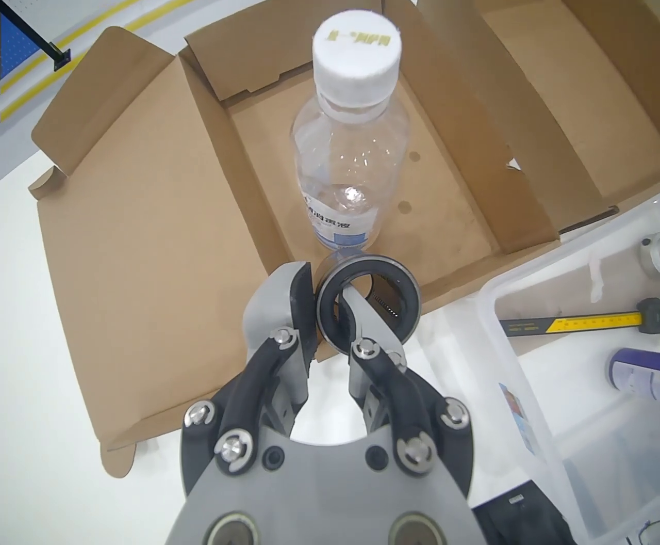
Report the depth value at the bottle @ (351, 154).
It's 11.1 cm away.

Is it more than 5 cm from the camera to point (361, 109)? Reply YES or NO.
YES

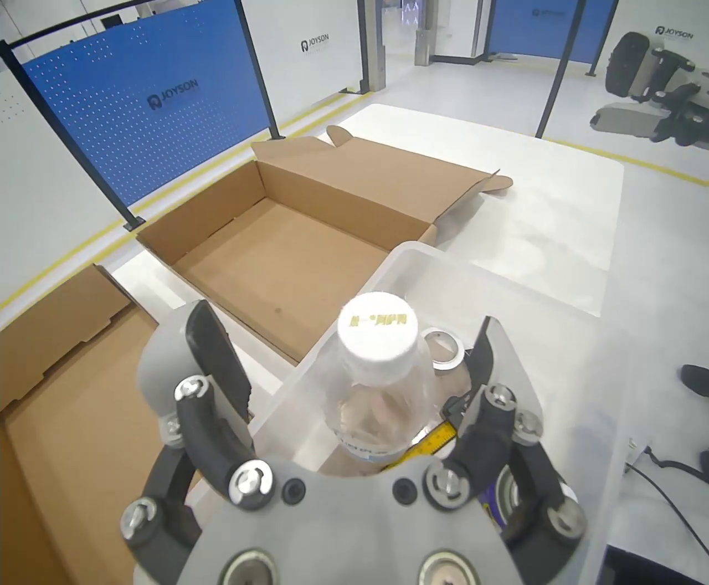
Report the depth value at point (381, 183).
It's 37.2 cm away.

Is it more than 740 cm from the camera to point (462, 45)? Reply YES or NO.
NO

